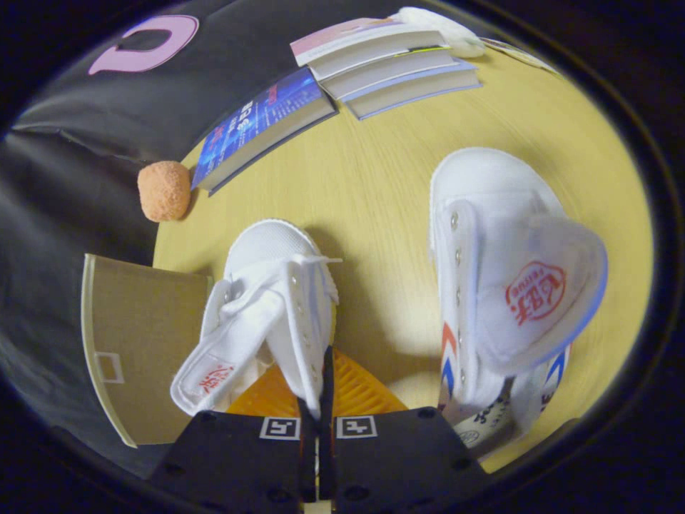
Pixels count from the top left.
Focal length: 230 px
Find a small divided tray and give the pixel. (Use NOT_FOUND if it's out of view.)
NOT_FOUND
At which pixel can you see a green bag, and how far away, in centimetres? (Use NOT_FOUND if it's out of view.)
NOT_FOUND
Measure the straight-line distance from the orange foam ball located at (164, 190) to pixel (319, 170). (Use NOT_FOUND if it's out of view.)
Estimated: 31.1 centimeters.
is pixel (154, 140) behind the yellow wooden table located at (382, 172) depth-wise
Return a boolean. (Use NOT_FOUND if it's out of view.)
True
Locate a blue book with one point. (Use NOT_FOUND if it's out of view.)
(262, 124)
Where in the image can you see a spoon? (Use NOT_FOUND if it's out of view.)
NOT_FOUND
